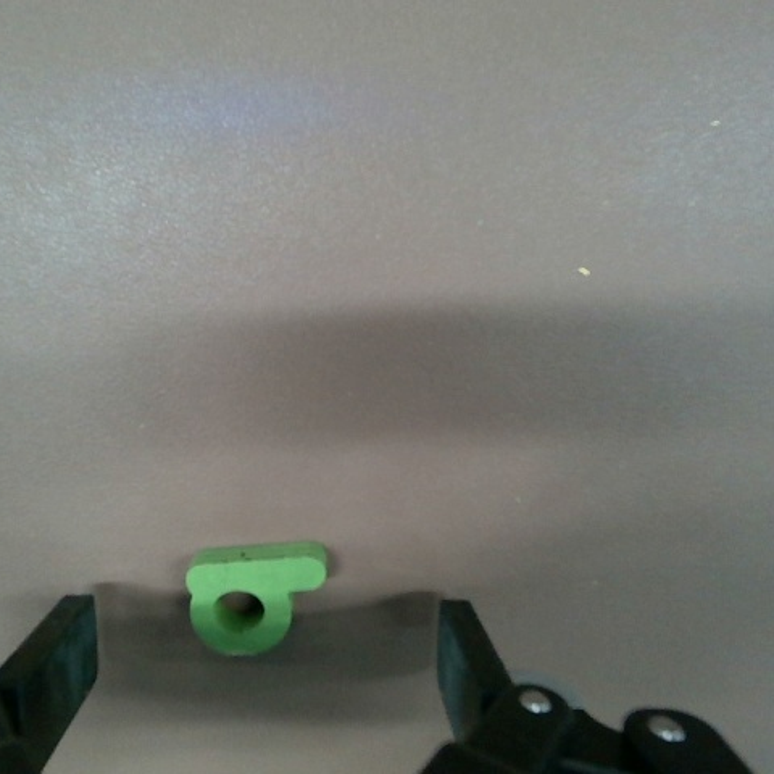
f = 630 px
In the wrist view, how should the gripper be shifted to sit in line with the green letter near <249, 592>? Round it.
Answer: 0.01m to the left / 0.01m up
